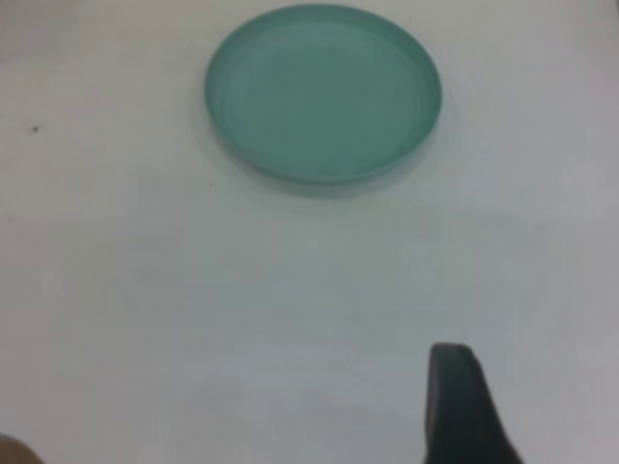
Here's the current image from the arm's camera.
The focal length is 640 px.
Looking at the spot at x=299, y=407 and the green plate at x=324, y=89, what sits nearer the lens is the spot at x=299, y=407.
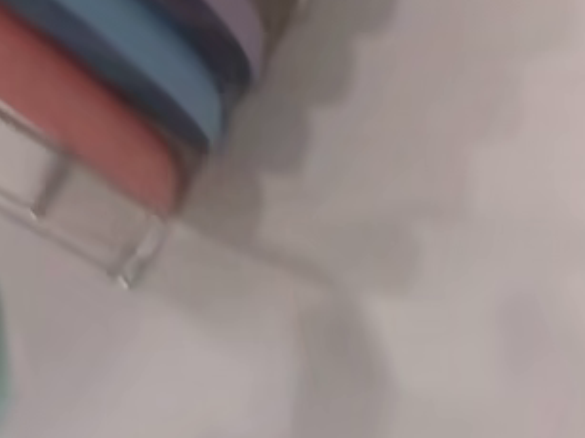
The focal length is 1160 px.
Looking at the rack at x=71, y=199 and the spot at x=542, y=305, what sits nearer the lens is the spot at x=542, y=305.
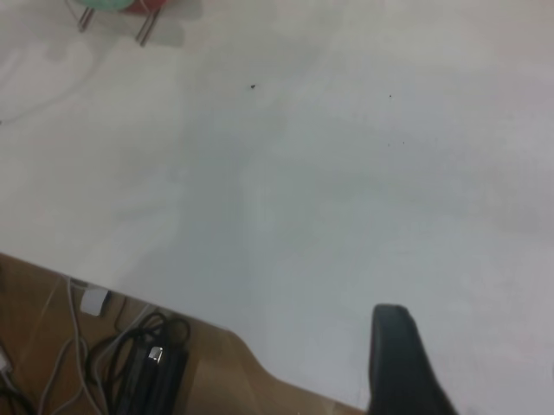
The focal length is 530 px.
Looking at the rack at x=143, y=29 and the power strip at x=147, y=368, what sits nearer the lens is the rack.
